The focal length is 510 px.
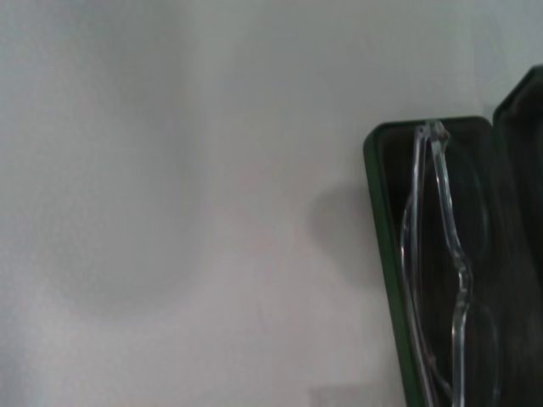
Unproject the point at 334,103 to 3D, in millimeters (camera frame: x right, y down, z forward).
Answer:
(30, -53, 268)

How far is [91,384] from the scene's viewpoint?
0.214 meters

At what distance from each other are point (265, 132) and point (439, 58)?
111mm

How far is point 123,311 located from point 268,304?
0.064 meters

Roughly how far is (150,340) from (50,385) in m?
0.042

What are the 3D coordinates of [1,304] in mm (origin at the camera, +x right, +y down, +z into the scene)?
(-115, 42, 215)

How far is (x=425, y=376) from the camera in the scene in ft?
0.755

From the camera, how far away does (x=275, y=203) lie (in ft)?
0.814

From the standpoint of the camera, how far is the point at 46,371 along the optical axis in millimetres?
212

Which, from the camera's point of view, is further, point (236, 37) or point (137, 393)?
point (236, 37)

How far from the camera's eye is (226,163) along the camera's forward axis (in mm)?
249

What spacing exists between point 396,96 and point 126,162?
5.66 inches

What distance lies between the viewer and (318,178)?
25.5cm

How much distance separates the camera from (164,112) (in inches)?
9.81

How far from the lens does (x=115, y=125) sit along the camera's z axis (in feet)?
0.799

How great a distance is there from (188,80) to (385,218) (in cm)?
11.8

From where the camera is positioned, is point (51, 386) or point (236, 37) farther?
point (236, 37)

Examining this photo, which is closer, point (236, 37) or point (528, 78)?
point (528, 78)

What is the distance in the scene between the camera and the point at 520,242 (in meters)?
0.245

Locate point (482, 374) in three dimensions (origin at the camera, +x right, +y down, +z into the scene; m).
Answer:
(0.093, 0.077, 0.236)
